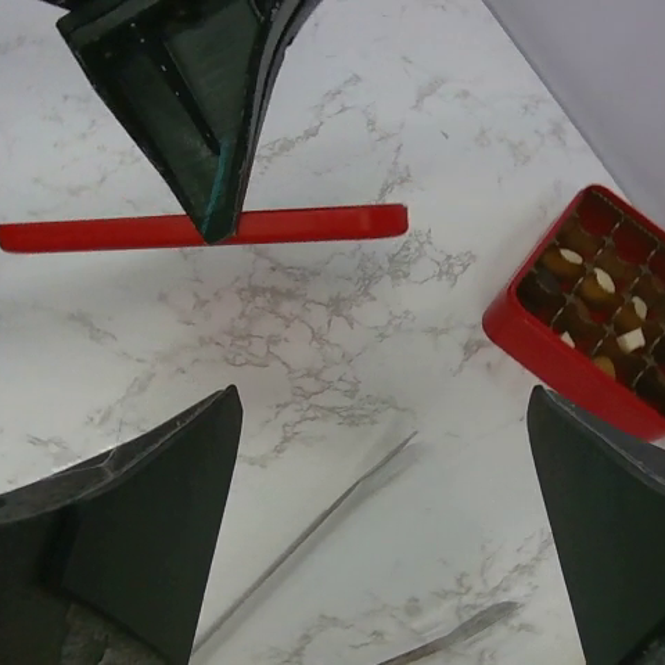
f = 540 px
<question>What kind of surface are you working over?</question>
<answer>It is a white surface with grey-brown marble-like veining.</answer>
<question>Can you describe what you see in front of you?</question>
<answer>I see a red box on the right, divided into small compartments with brown and pale pieces in some of them. At the top, a dark gripper is at a flat red piece that looks like a lid seen edge-on. Two dark jaws reach in from the lower left and lower right.</answer>
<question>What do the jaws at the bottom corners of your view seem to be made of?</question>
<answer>Dark plastic or rubber</answer>
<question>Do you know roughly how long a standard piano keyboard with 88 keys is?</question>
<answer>About 1.2 metres</answer>
<question>L/R offset to the box @ (559,353) from the tips? Report lengths in inches.</question>
<answer>right by 5.5</answer>
